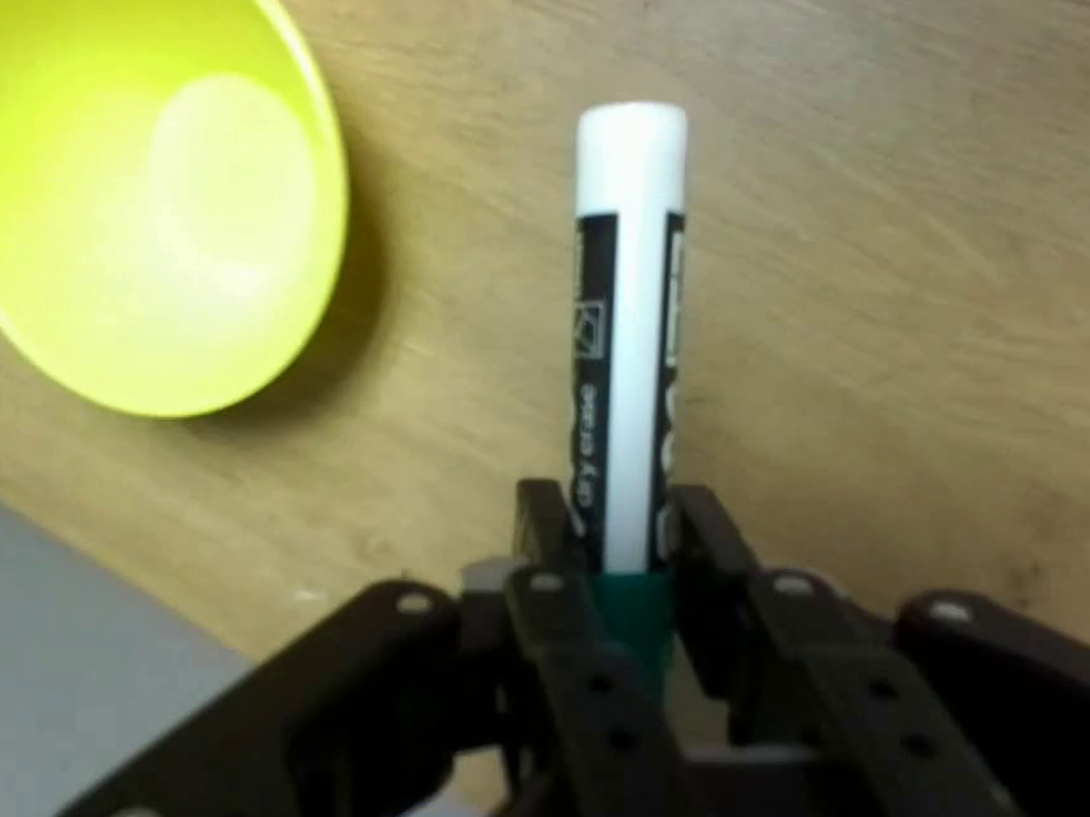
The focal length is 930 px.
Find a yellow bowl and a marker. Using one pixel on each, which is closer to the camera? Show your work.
Yellow bowl: pixel (136, 141), depth ≈ 39.0 cm
Marker: pixel (632, 135), depth ≈ 14.3 cm
Compare the depths: 14.3 < 39.0
Closer to the camera: marker
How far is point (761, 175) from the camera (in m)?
0.32
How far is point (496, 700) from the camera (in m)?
0.12
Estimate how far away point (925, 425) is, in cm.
33.1
